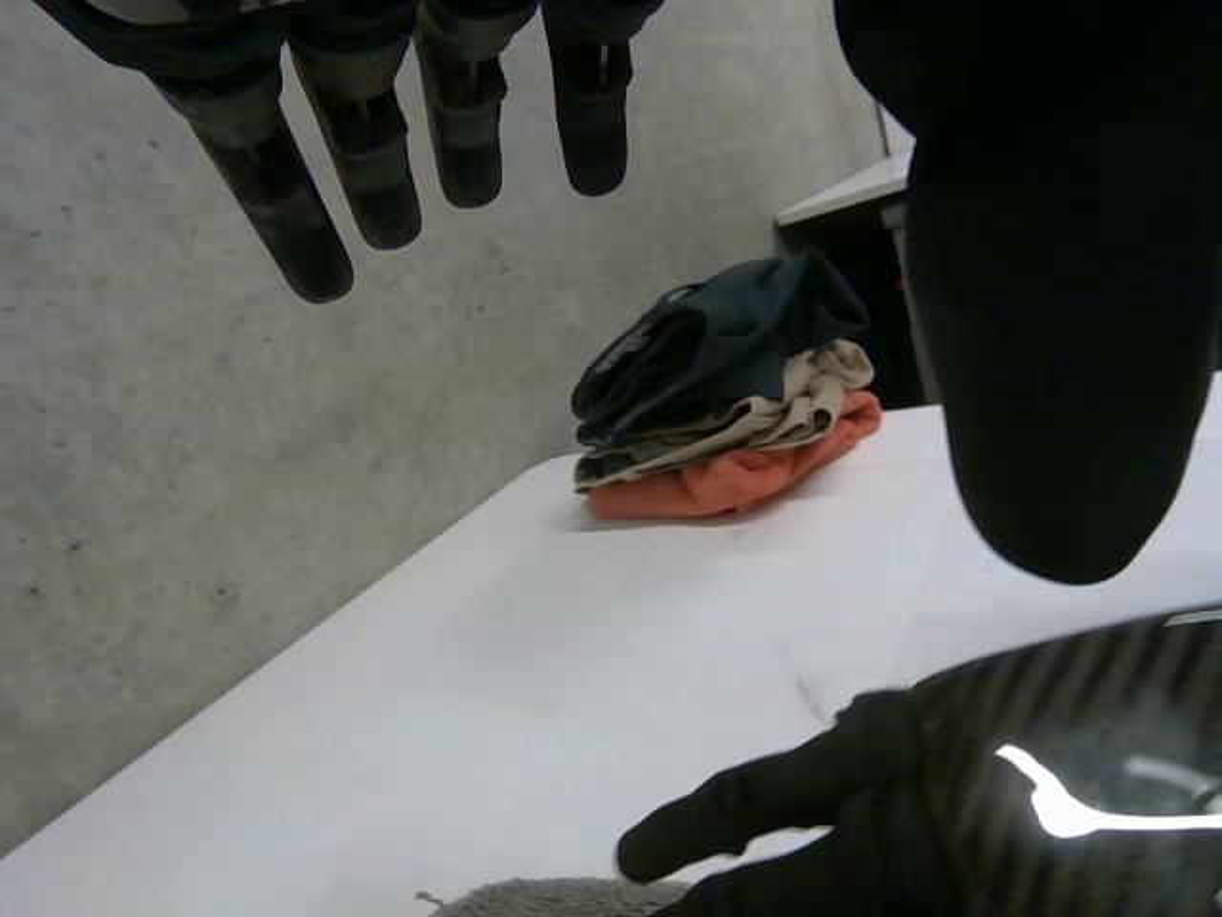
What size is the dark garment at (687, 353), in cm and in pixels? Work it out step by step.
Real size ~ 24.8 cm
Opposite edges: (576, 387), (858, 302)
Apparent size = sqrt((858 - 576)**2 + (387 - 302)**2) = 295 px
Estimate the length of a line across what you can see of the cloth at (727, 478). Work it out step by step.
Real size ~ 25.0 cm
Opposite edges: (622, 519), (881, 421)
Apparent size = sqrt((881 - 622)**2 + (519 - 421)**2) = 277 px
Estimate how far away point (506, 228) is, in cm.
97.9
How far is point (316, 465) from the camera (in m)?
0.73
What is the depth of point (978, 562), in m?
0.45
